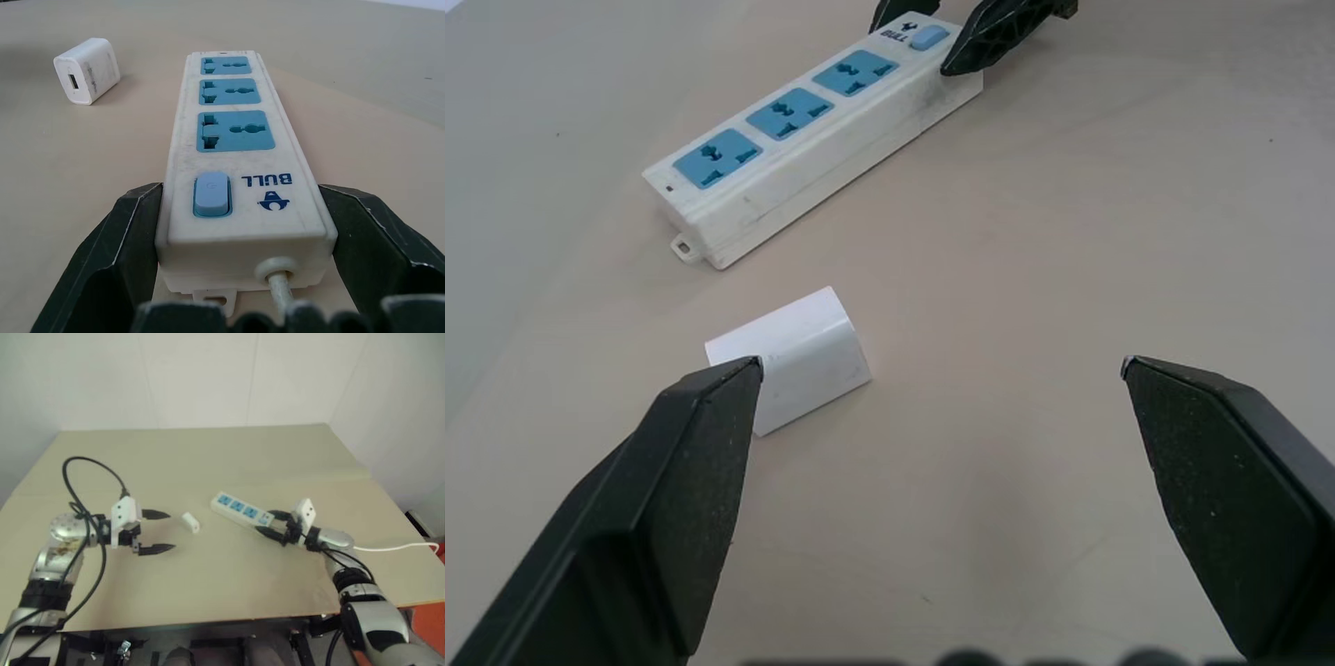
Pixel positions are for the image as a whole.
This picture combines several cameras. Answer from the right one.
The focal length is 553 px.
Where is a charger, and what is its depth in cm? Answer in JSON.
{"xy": [792, 358], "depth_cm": 17.1}
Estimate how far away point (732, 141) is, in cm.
26.0
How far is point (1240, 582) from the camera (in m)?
0.069
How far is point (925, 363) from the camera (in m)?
0.204
